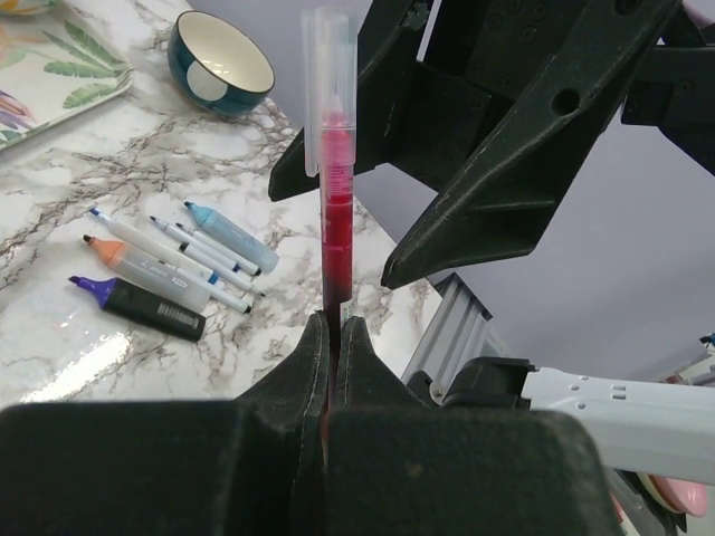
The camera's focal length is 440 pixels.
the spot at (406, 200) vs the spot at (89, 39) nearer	The spot at (89, 39)
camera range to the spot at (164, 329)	33 centimetres
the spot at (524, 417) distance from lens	3 centimetres
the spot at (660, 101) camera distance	19 centimetres
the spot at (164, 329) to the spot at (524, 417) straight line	34 centimetres
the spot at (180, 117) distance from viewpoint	47 centimetres
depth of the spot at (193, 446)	3 centimetres
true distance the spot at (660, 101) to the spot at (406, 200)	44 centimetres
